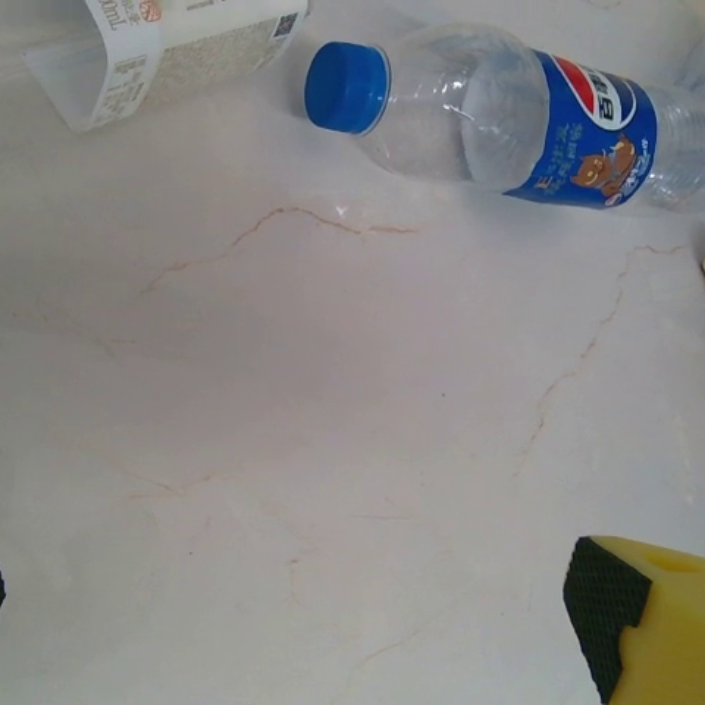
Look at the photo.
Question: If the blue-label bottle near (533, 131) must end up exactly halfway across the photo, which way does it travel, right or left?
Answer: left

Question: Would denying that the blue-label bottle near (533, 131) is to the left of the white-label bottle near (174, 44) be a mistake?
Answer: no

